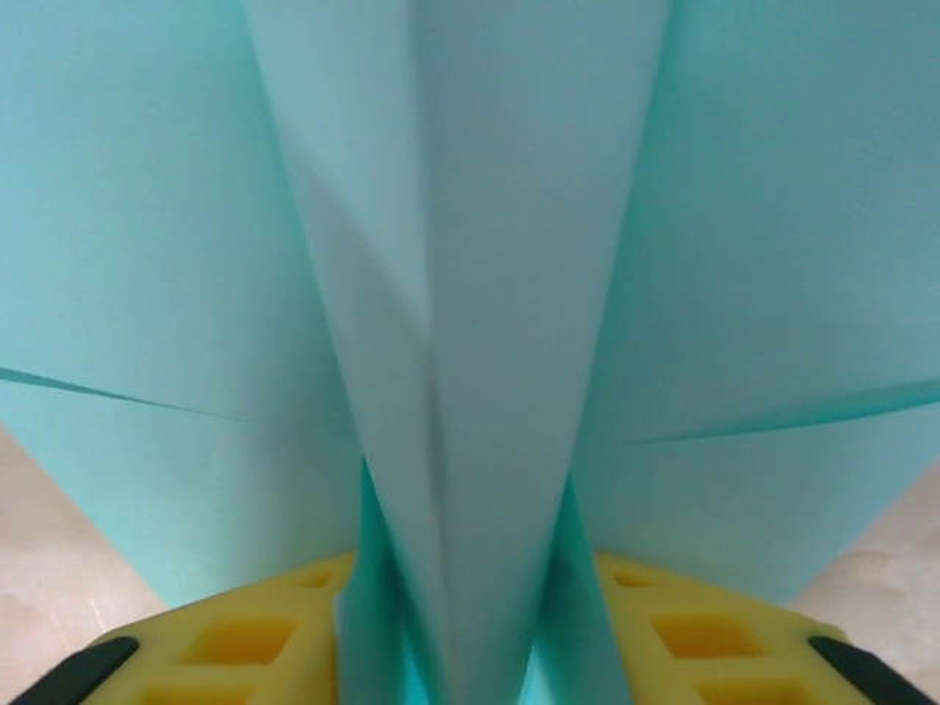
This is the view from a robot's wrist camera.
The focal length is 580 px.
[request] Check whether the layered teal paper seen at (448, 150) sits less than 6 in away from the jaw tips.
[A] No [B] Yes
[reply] [B]
